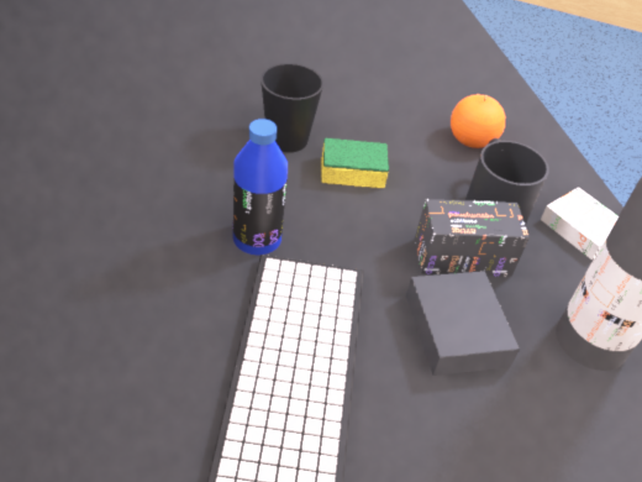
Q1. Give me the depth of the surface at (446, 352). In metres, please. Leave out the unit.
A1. 0.773

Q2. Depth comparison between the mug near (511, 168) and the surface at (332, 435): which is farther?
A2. mug near (511, 168)

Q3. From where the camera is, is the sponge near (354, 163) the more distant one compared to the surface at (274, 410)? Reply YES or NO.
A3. YES

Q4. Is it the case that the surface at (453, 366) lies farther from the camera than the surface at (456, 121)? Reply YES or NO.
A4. NO

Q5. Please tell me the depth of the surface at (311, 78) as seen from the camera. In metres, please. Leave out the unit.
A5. 1.016

